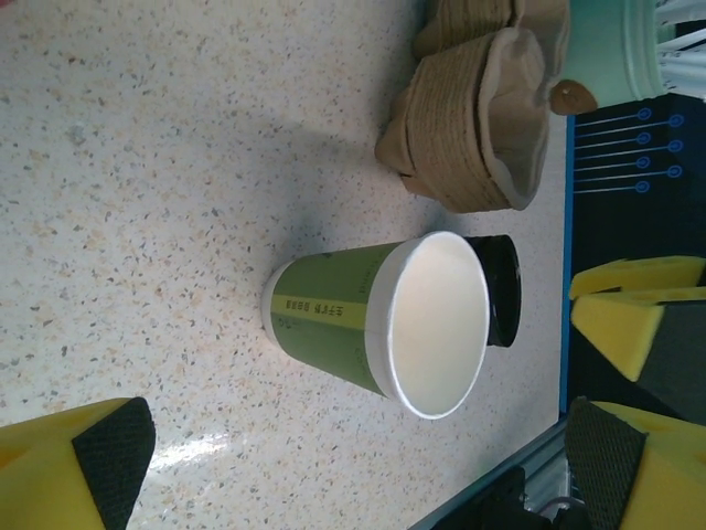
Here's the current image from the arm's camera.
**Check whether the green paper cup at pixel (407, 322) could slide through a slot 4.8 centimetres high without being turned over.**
No.

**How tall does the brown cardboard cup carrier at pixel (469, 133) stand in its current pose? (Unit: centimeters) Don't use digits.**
Ten centimetres.

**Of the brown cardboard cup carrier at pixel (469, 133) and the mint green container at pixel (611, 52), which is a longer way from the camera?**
The mint green container.

